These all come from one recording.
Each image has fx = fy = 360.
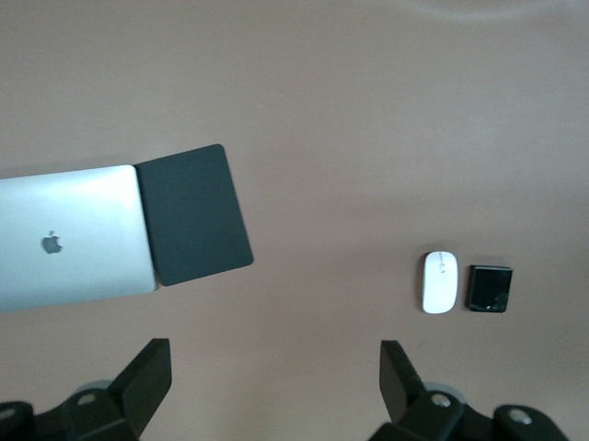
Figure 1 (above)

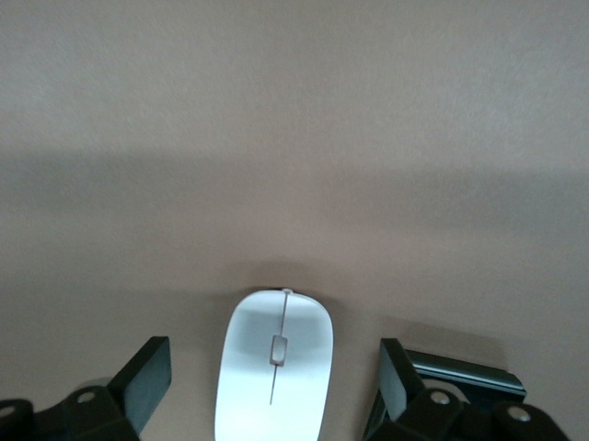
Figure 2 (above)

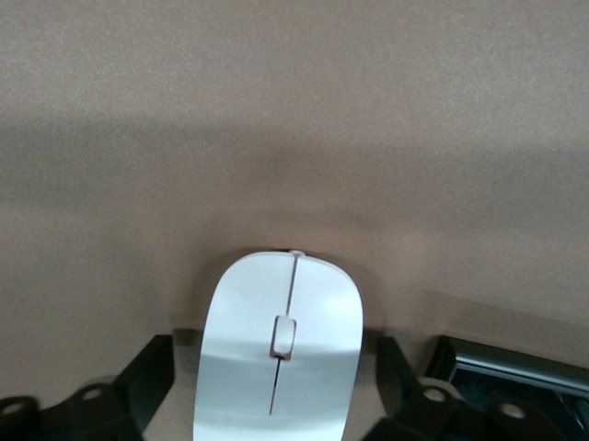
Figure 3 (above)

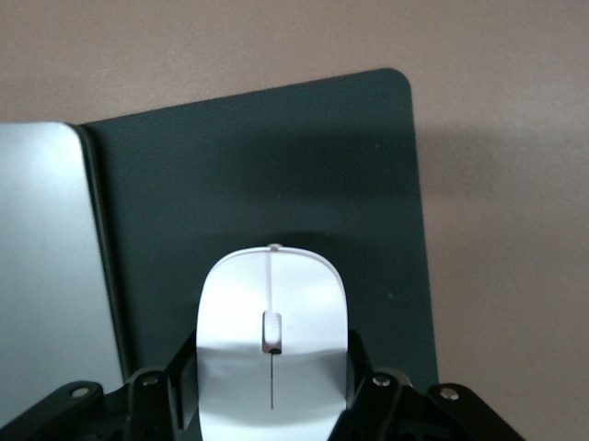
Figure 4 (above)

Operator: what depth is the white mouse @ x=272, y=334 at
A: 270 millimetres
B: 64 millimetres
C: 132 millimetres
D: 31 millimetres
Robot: C
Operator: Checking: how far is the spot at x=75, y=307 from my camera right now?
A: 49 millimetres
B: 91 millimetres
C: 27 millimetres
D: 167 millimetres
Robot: D
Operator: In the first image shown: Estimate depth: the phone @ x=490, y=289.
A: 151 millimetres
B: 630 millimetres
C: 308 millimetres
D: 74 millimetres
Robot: B
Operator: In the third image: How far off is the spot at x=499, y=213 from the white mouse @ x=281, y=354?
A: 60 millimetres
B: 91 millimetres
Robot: B
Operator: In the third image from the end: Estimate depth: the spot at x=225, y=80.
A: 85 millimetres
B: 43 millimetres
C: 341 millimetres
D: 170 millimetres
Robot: D
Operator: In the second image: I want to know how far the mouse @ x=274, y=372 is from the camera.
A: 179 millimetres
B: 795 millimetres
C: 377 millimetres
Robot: A
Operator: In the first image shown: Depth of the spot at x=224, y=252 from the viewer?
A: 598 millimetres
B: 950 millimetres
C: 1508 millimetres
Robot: A
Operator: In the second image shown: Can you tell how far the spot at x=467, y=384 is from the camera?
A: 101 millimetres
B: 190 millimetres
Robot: B
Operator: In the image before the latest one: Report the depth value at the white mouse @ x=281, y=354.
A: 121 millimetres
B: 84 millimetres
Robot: A
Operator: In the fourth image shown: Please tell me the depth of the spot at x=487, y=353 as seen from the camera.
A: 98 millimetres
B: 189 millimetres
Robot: B
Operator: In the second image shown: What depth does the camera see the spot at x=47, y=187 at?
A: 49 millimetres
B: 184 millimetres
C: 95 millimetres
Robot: B
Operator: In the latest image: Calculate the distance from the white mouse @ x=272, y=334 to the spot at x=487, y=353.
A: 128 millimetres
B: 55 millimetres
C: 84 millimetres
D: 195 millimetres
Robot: A
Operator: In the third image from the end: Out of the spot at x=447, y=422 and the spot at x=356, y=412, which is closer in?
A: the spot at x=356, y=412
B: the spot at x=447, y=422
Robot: B
